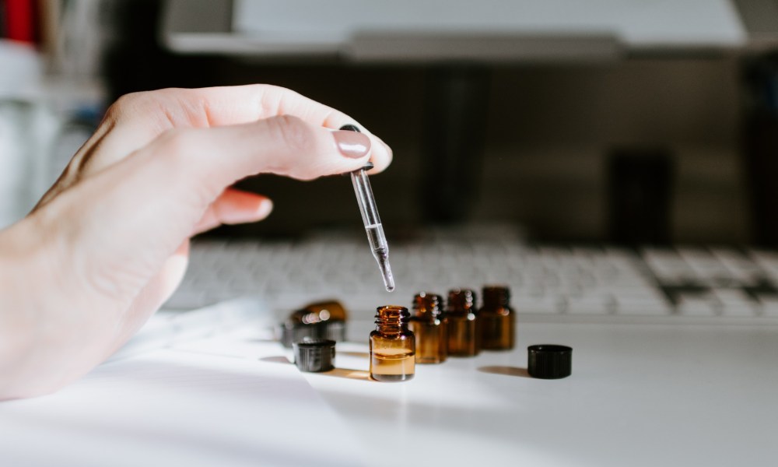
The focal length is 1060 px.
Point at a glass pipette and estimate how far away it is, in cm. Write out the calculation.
Location: (371, 218)
Endpoints: (346, 124), (390, 291)
Apparent size = sqrt((390 - 346)**2 + (291 - 124)**2) = 173 px
True size ~ 5.3 cm
Distance = focal length * true size / apparent size = 1060 * 5.3 / 173 = 32.5 cm
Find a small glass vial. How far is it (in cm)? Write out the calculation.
Location: (392, 345)
Endpoints: (392, 305), (392, 380)
Apparent size = 380 - 305 = 75 px
True size ~ 2.2 cm
Distance = focal length * true size / apparent size = 1060 * 2.2 / 75 = 31.1 cm
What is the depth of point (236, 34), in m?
0.455
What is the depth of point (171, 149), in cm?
28.0
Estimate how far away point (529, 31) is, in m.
0.460
